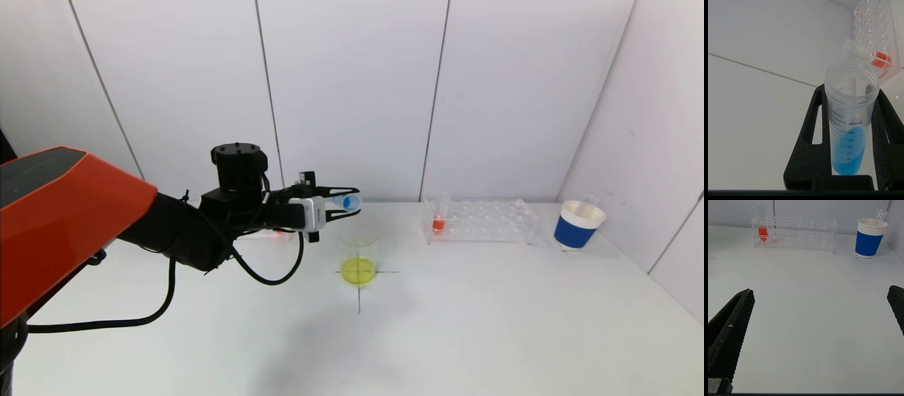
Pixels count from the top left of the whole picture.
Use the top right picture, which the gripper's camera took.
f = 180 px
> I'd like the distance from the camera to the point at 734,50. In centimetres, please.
45.4 centimetres.
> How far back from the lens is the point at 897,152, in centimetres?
6.8 centimetres.
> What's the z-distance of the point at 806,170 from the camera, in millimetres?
68 millimetres.
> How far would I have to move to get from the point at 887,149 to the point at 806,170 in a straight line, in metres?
0.035 metres.
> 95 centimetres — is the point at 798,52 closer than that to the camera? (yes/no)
Yes.
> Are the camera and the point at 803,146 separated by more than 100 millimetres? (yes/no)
No.
